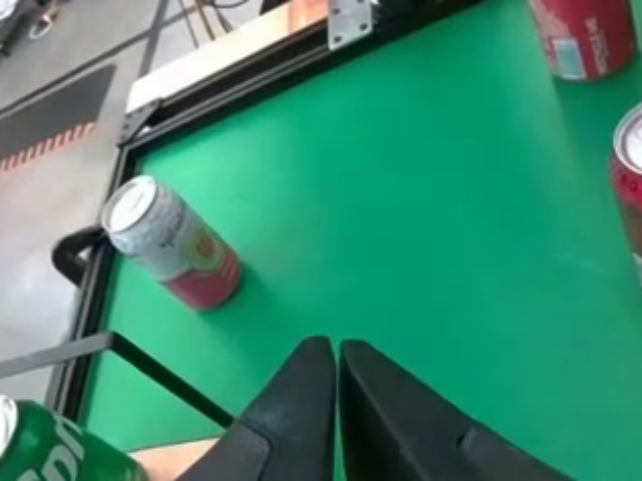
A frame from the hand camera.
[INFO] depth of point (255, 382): 51 centimetres.
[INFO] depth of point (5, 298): 239 centimetres.
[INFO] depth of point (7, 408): 37 centimetres.
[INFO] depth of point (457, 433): 7 centimetres.
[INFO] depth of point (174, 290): 56 centimetres.
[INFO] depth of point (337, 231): 57 centimetres.
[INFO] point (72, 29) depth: 366 centimetres.
